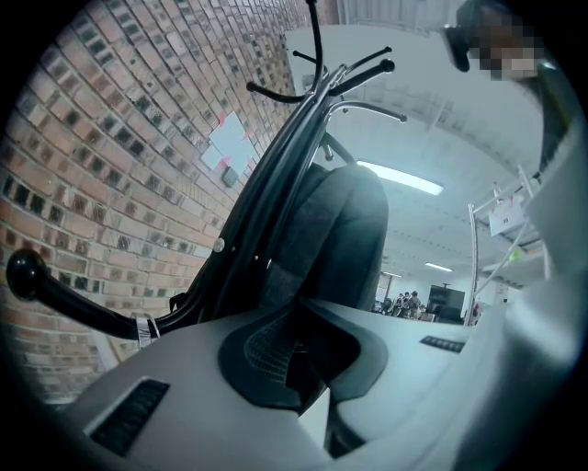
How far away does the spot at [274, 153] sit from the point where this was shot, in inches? 5.2 in
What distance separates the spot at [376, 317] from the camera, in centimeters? 6.5 cm
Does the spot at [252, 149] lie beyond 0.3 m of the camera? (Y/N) Y
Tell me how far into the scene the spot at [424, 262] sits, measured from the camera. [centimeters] 364.1 cm
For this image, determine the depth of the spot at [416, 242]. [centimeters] 320.8 cm
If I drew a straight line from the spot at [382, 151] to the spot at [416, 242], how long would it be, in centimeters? 307.7 cm
